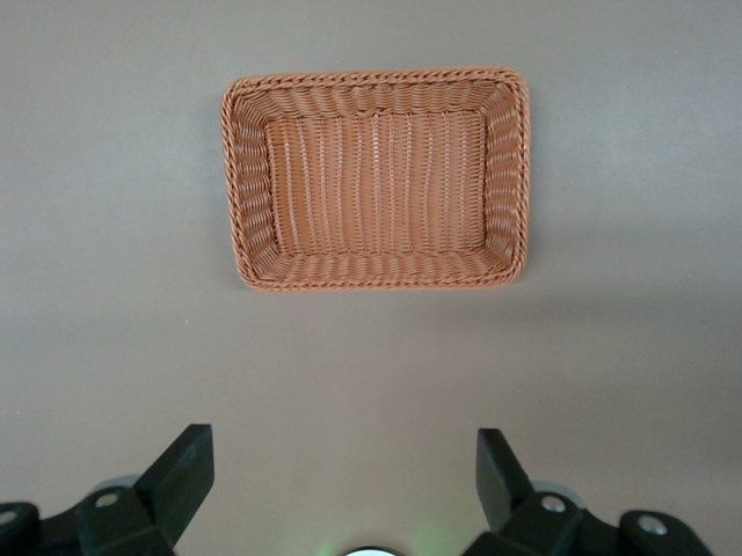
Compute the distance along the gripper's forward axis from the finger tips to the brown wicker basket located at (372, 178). About 42.0 cm, forward only.
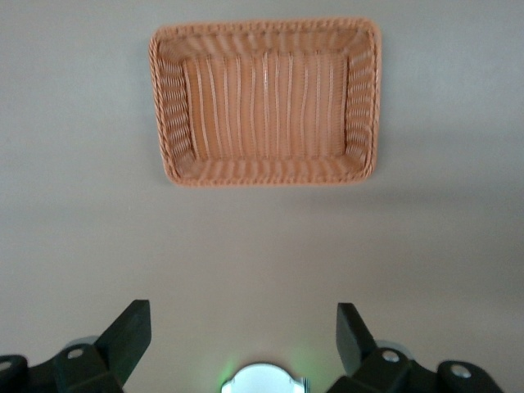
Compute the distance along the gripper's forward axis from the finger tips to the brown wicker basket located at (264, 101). About 39.5 cm, forward only.
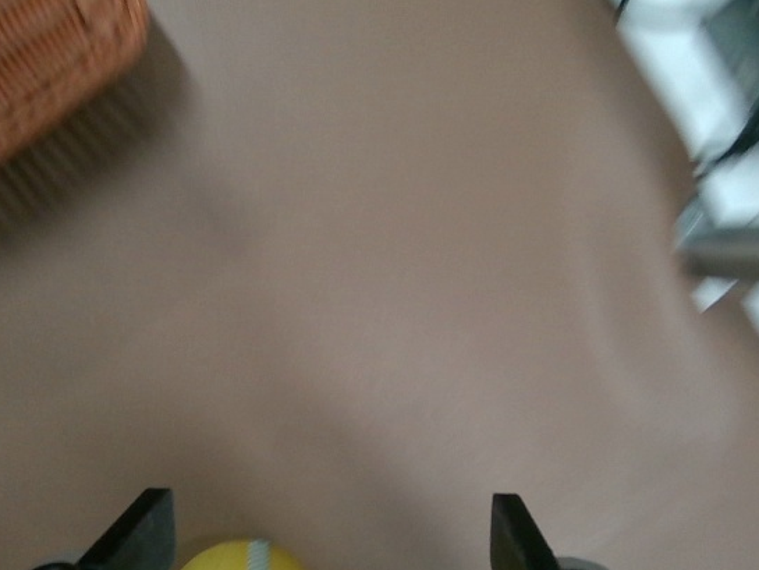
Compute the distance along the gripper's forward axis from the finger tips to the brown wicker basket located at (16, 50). About 17.3 cm, forward only.
